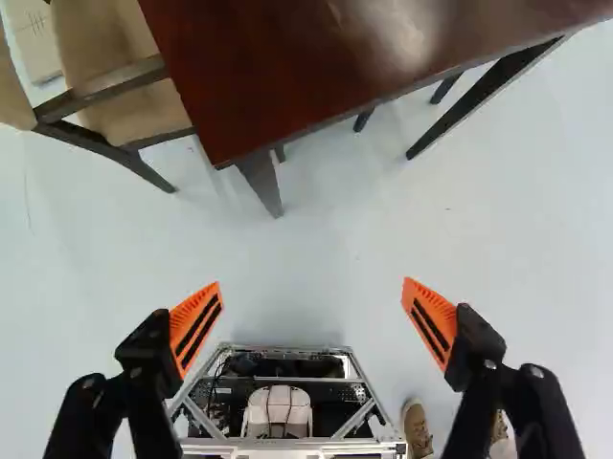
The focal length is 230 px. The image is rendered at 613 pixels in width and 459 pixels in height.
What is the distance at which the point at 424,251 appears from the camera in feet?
3.377

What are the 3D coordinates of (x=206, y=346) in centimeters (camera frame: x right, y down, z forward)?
(-43.6, 42.8, 92.5)

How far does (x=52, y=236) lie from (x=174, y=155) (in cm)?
57.7

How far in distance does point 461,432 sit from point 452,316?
6.1 centimetres

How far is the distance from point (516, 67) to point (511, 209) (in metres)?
0.764

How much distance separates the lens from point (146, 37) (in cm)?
51.3

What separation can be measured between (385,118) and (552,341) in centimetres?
133.2

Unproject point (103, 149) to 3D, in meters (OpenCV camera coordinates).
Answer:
(-0.535, -0.231, 0.575)

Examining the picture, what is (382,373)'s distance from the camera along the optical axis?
1.002 m

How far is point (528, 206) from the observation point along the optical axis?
3.554 ft

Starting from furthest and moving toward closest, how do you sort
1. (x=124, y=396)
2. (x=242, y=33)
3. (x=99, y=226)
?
(x=99, y=226) > (x=242, y=33) > (x=124, y=396)

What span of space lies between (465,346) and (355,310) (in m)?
0.921

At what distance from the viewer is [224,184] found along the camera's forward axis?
3.113ft

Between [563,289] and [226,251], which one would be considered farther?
[563,289]

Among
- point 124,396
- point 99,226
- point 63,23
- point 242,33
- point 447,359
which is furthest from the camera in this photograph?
point 99,226

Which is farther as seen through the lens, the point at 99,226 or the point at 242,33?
the point at 99,226

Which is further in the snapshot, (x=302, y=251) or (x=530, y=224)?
(x=530, y=224)

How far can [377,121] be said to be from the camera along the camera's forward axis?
1.024 m

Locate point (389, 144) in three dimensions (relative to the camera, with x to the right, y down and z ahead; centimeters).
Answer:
(33.3, -42.8, 102.7)

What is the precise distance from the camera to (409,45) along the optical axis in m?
0.315

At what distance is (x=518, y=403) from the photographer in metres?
0.100

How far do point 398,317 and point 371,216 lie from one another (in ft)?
1.518

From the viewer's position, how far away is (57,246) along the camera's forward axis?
89.0 centimetres
